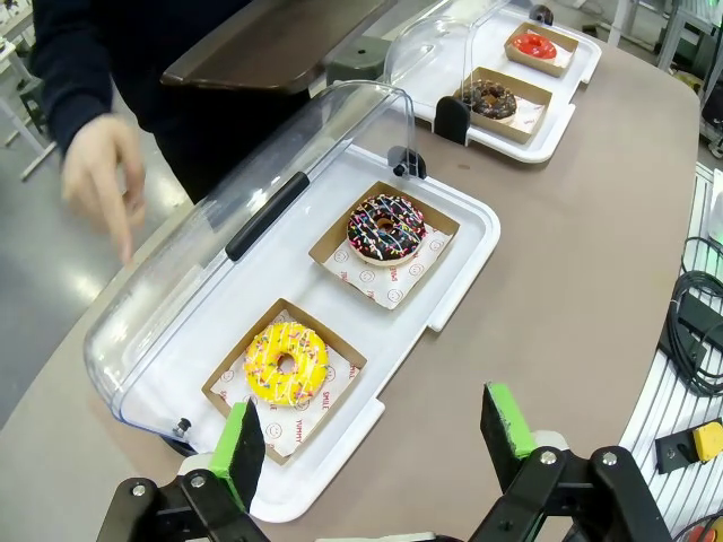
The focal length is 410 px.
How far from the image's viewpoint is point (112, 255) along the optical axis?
1705 millimetres

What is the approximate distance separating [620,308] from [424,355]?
10.42 inches

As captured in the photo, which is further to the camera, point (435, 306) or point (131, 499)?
point (435, 306)

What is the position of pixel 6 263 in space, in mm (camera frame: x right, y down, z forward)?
(-2143, -78, 1799)

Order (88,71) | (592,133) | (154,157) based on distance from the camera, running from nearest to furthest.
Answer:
(88,71)
(592,133)
(154,157)

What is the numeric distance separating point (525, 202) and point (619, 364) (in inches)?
9.95

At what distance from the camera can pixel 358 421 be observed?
1.330 feet

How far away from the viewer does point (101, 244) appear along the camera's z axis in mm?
1747

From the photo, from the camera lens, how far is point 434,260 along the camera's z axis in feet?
1.606

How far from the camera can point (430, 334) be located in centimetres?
46.5

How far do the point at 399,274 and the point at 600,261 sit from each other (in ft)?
0.899

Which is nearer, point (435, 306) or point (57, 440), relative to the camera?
point (435, 306)

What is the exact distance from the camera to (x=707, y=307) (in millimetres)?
550

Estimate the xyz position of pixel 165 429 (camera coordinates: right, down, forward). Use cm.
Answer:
(-19.8, 15.5, 36.2)

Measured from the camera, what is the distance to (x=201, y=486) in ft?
0.286

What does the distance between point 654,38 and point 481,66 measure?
8.743 feet

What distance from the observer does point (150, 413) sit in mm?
436

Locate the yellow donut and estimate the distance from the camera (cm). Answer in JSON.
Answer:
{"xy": [285, 364], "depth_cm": 45.4}
